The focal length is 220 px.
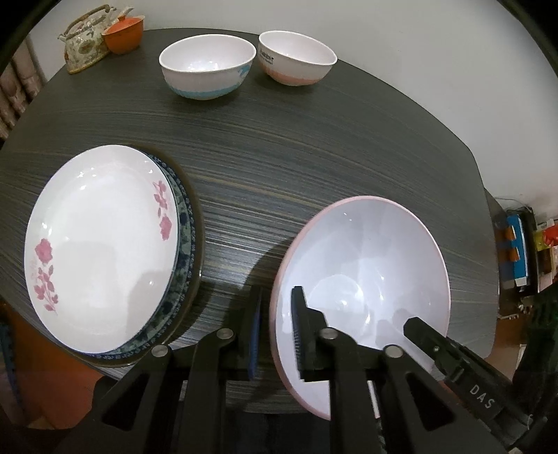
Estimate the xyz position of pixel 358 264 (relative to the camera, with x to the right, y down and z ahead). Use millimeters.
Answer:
(70, 26, 179)

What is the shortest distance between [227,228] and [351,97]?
0.295m

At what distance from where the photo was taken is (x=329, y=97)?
0.885ft

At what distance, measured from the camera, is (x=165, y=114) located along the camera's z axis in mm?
192

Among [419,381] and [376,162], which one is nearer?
[419,381]

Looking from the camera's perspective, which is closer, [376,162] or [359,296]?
[359,296]

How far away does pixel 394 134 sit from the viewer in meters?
0.289

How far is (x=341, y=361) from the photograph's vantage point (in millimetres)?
62

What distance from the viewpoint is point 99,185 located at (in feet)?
0.438

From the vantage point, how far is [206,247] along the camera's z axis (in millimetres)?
164

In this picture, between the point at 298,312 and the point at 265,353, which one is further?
the point at 265,353

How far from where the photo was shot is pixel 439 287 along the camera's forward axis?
0.144m

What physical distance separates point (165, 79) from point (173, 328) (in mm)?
233

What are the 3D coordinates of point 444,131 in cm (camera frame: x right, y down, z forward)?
(43.5, -26.7, 38.9)

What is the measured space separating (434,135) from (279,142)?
0.396 meters

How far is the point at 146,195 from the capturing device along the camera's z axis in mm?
140

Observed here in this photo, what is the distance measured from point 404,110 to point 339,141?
254 millimetres

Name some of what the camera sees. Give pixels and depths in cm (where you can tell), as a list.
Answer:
- blue-patterned plate (183, 223): 13.7 cm
- dark table (279, 157): 20.9 cm
- teapot (85, 42)
- orange cup (124, 33)
- pink-flowered plate (101, 244): 13.1 cm
